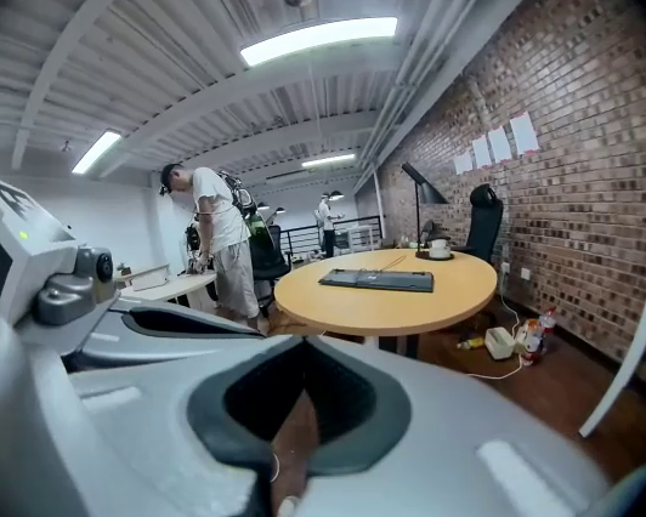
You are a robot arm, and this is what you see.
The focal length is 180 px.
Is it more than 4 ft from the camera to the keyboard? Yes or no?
No.

